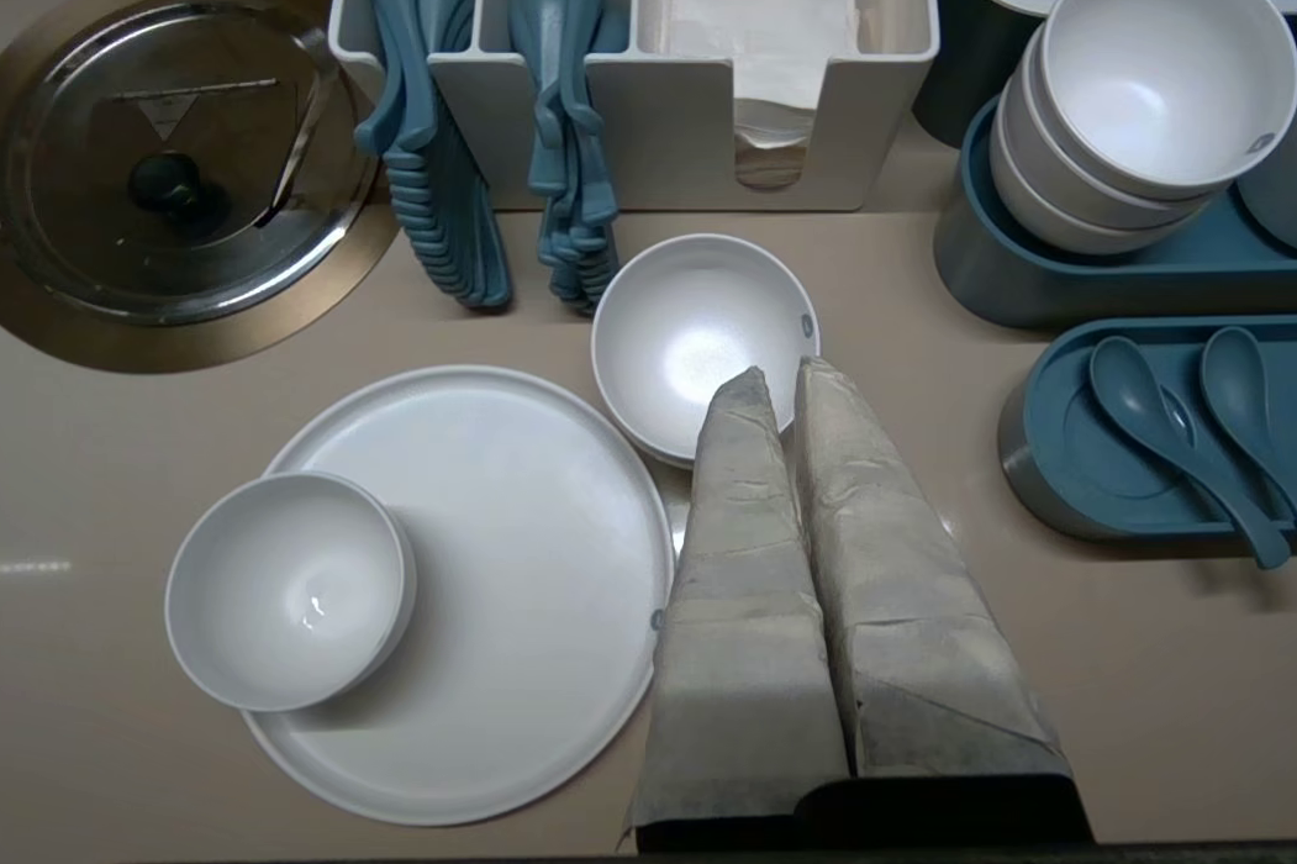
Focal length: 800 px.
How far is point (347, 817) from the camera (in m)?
0.424
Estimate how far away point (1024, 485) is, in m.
0.447
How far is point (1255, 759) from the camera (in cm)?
43.2
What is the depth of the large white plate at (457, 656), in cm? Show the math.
Actual size ≈ 25.0 cm
Edges: (442, 823), (484, 367)
Apparent size = sqrt((484 - 442)^2 + (823 - 367)^2) = 458 px
Distance from the camera = focal length * actual size / apparent size = 800 * 25.0 / 458 = 43.7 cm
